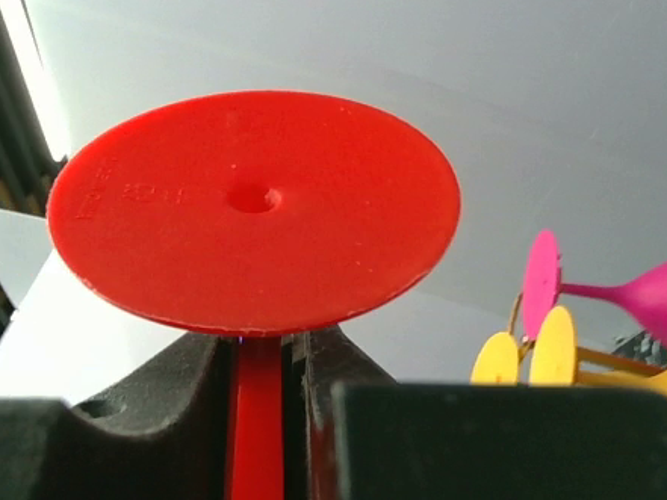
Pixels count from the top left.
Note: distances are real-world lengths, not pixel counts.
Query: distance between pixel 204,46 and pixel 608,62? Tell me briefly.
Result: About 472 mm apart.
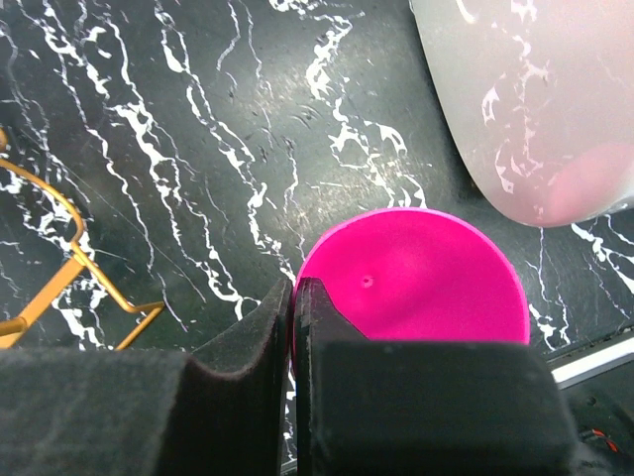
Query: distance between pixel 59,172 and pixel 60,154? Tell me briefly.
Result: About 16 mm apart.
